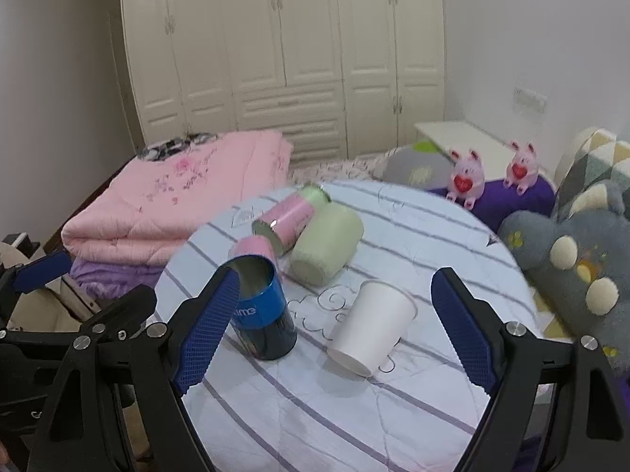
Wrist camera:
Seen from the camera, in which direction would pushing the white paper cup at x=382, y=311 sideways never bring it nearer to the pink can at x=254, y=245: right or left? right
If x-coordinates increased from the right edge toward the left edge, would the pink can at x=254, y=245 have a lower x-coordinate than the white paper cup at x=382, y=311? no
